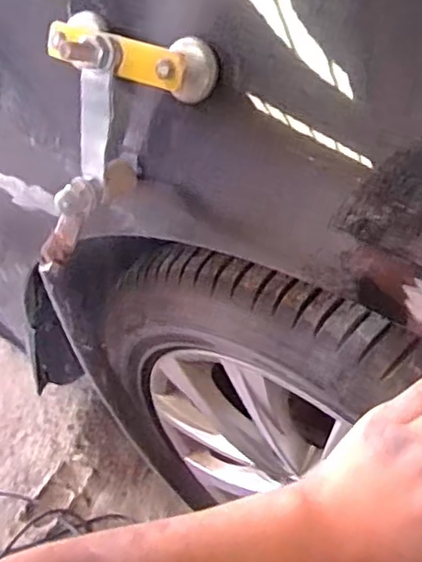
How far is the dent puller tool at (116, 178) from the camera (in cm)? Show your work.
Edges: (73, 15), (64, 260)
Physical span across the line of sight: about 14.8 cm
Apparent span = sqrt((73 - 64)^2 + (260 - 15)^2) = 245 px
Focal length: about 610 px
Depth = focal length * physical span / apparent span = 610 * 14.8 / 245 = 36.8 cm
